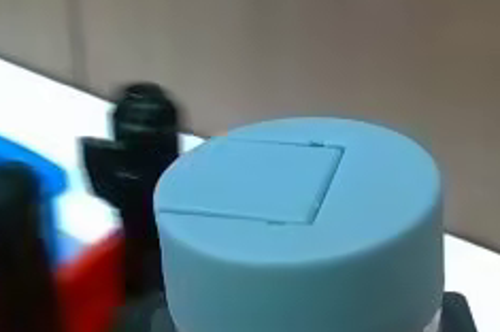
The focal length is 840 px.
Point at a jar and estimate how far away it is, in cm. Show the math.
Pixel: (298, 222)
Edge pixels: (175, 323), (439, 306)
Size in pixels = sqrt((439 - 175)**2 + (323 - 306)**2) = 265 px
Physical size ~ 4.0 cm
Depth = focal length * physical size / size in pixels = 840 * 4.0 / 265 = 12.7 cm
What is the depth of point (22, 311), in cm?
34.0
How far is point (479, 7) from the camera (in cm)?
48.4
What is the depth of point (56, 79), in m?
0.75
